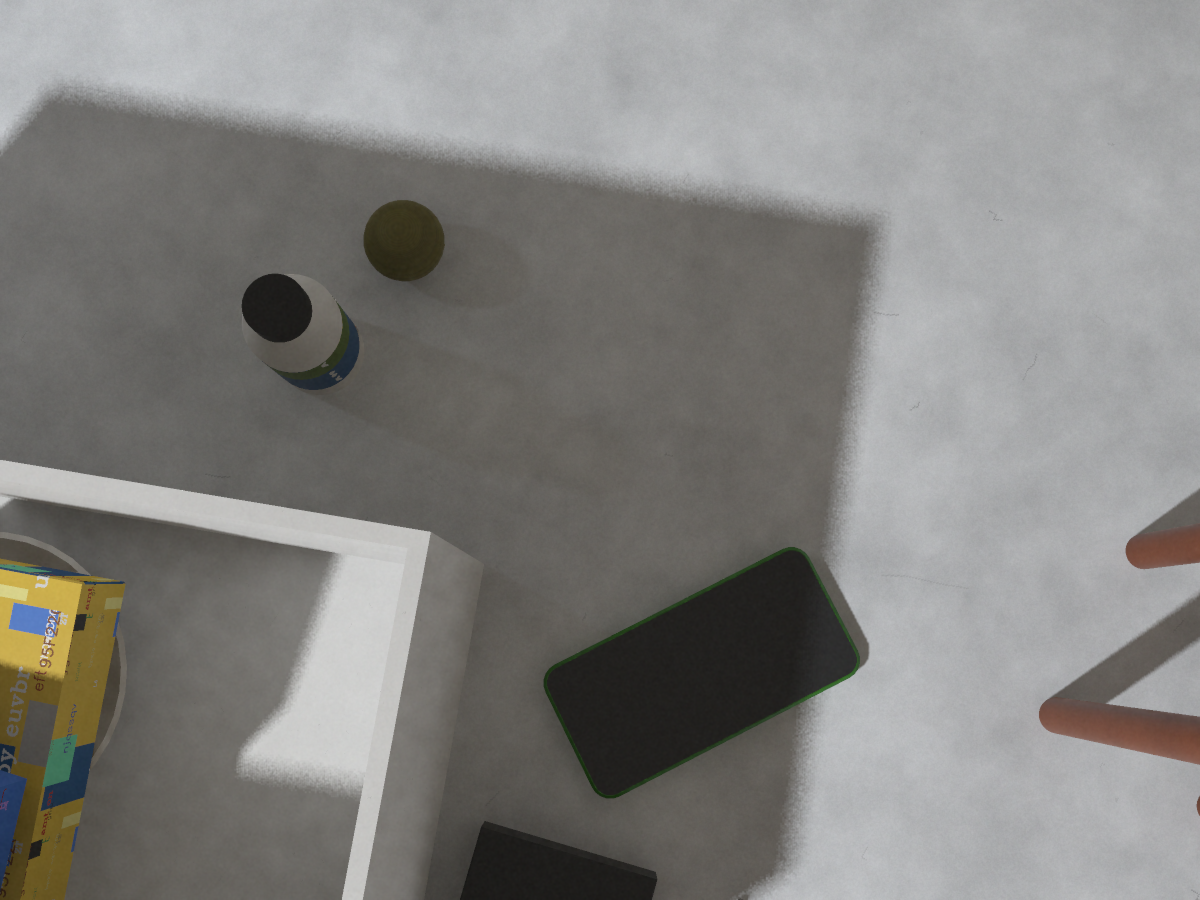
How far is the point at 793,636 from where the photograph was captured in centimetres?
68.3

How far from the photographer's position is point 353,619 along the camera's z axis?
69.0 centimetres

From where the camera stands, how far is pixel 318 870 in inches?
26.47

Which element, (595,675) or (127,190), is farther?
(127,190)

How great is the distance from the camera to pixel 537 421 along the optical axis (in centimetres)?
70.7

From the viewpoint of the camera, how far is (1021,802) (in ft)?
2.229

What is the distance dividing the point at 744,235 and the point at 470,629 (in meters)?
0.259

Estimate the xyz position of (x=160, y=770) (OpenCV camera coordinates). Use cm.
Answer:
(-22.7, 16.5, 67.9)

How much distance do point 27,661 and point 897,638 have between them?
42.5 centimetres

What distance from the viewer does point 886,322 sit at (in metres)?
0.715

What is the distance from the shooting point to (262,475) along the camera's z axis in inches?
27.70

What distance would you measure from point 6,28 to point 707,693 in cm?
53.4

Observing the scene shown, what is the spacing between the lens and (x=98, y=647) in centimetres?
61.2

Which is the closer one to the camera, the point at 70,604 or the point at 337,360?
the point at 70,604

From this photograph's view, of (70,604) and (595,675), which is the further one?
(595,675)

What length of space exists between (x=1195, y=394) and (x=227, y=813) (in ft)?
1.827

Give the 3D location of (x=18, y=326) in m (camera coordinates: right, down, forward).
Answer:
(-0.316, -0.067, 0.715)

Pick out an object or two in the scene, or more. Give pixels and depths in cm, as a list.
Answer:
- phone (701, 672): 68.1 cm
